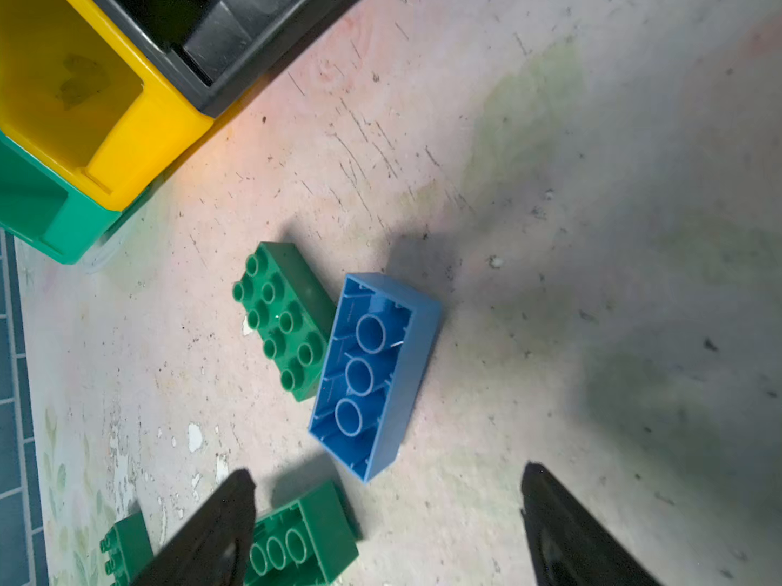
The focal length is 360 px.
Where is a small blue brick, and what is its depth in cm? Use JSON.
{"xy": [386, 319], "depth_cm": 12.7}
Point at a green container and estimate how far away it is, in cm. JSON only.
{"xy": [29, 202], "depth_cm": 29.7}
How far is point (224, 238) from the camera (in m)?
0.222
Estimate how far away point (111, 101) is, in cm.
24.7
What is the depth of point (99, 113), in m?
0.240
